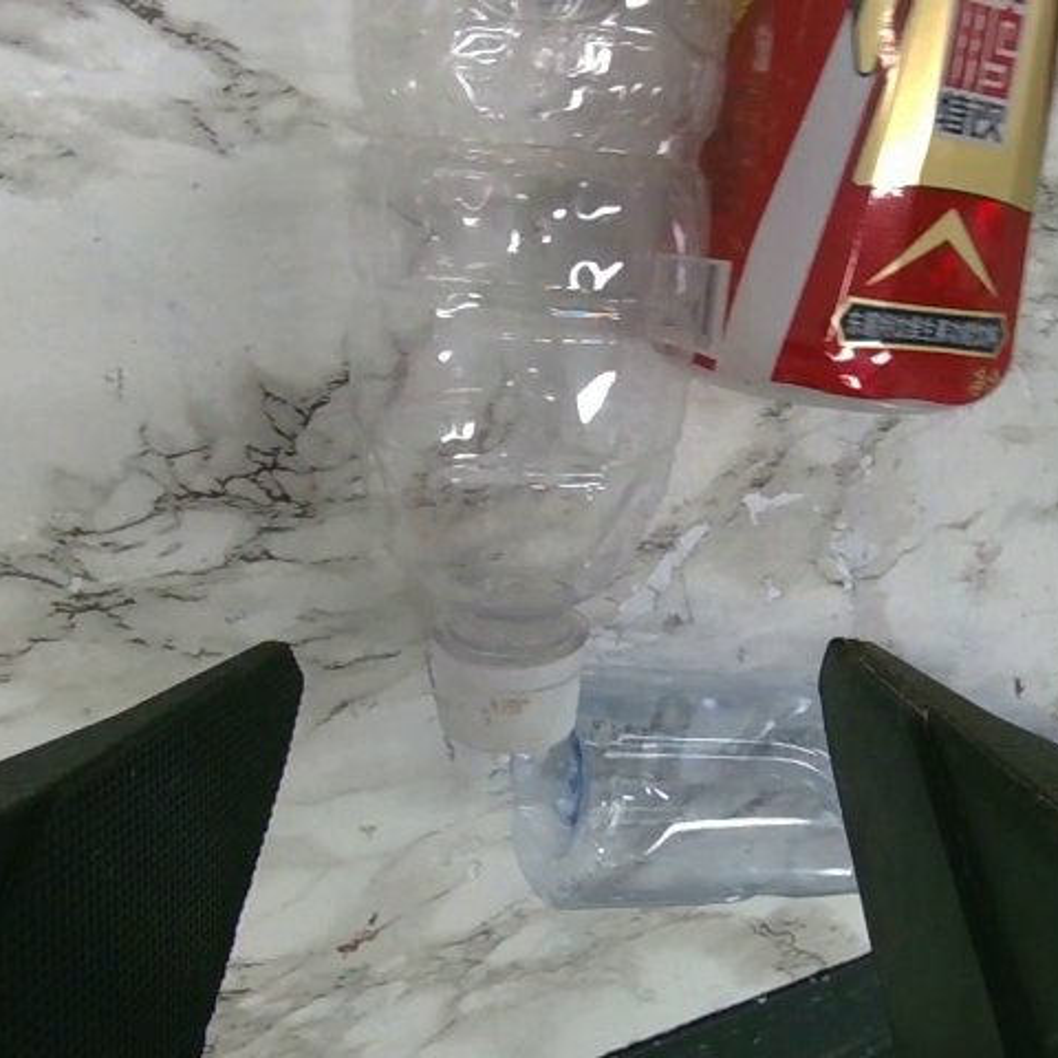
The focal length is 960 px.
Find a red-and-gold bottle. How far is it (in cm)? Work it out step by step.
Position in the image: (884, 199)
Edge pixels: (708, 175), (1032, 211)
Size in the image = √((1032 − 708)² + (211 − 175)²) = 326 px
Actual size ≈ 5.9 cm
Depth = focal length × actual size ÷ size in the image = 960 × 5.9 ÷ 326 = 17.4 cm
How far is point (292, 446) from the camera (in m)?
0.20
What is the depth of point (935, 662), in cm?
29.9
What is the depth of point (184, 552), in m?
0.20
